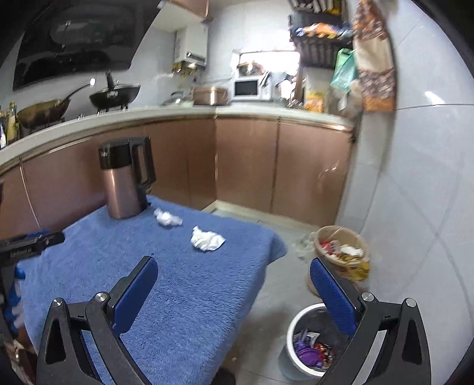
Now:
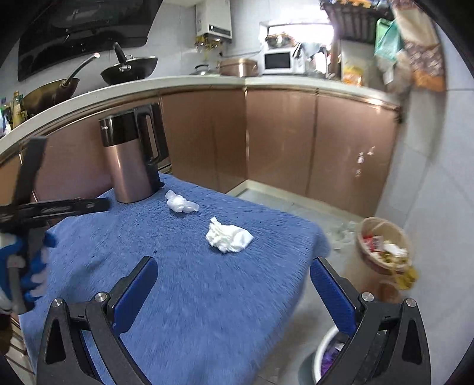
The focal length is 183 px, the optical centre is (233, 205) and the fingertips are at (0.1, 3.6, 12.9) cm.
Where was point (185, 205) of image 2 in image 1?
[171, 219]
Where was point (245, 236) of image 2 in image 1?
[219, 239]
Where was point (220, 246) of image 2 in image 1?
[201, 247]
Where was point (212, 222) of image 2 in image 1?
[195, 230]
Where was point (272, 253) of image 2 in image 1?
[239, 250]
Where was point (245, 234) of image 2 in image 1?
[219, 238]
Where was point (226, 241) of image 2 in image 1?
[205, 242]
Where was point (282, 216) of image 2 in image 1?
[246, 225]
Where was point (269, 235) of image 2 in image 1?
[236, 237]
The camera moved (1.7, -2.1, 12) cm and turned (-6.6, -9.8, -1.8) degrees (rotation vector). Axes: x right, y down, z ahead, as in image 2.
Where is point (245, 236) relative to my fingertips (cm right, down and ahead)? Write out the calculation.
Match in image 1: (219, 239)
Lens distortion: small
With the camera's turn undone = (219, 239) rotated by (6.6, 9.8, 1.8) degrees = (250, 218)
Shift in y = 218 - 236 = -18 px
Pixels from centre = 218 - 205 = 13 px
Depth = (focal length * move down - pixels from centre * move ahead) / shift = (183 * (-2.1) - 13 * 12) / (-18) = (-384.3 - 156) / (-18) = -540.3 / (-18) = 30.0 cm
Right of the camera = (x - centre x) * depth / focal length = (245 - 233) * 30.0 / 183 = 2.0 cm
Down from the camera = (y - centre y) * depth / focal length = (236 - 205) * 30.0 / 183 = 5.1 cm
From the fingertips = (right, down, depth) - fingertips = (2.0, 5.1, 30.0) - (0.1, 3.6, 12.9) = (1.9, 1.5, 17.1) cm
If I closed now, would that point be between the fingertips? no
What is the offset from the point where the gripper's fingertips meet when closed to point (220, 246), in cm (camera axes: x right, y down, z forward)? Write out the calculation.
Match in image 1: (201, 247)
Lens distortion: small
With the camera's turn undone = (201, 247) rotated by (6.6, 9.8, 1.8) degrees = (232, 224)
Shift in y = 224 - 246 = -22 px
Pixels from centre = 224 - 205 = 19 px
Depth = (focal length * move down - pixels from centre * move ahead) / shift = (183 * (-2.1) - 19 * 12) / (-22) = (-384.3 - 228) / (-22) = -612.3 / (-22) = 27.8 cm
Right of the camera = (x - centre x) * depth / focal length = (220 - 233) * 27.8 / 183 = -2.0 cm
Down from the camera = (y - centre y) * depth / focal length = (246 - 205) * 27.8 / 183 = 6.2 cm
From the fingertips = (right, down, depth) - fingertips = (-2.0, 6.2, 27.8) - (0.1, 3.6, 12.9) = (-2.1, 2.6, 14.9) cm
If I closed now, would that point be between the fingertips? no
